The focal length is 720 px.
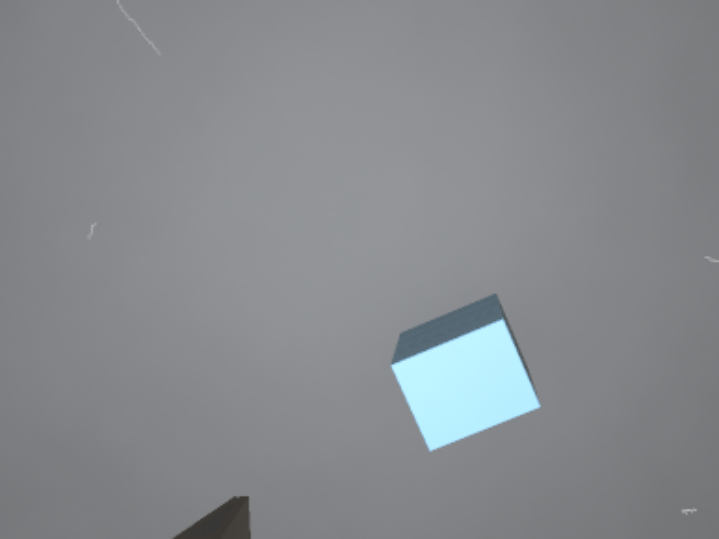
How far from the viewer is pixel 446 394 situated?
0.851ft

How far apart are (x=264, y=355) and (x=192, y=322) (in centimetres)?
3.4

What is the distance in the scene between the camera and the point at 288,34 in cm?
29.4

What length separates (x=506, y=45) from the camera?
0.283 m

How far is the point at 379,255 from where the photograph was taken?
0.303m

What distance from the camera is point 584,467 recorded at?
30.6 cm

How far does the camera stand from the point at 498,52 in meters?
0.284

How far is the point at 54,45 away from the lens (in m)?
0.307

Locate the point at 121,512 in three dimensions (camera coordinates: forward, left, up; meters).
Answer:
(0.337, 0.105, -0.108)

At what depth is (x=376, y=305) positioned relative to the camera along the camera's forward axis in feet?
1.007

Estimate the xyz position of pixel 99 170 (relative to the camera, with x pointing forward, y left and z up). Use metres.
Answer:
(0.313, 0.107, 0.041)

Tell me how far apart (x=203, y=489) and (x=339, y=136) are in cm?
16.7

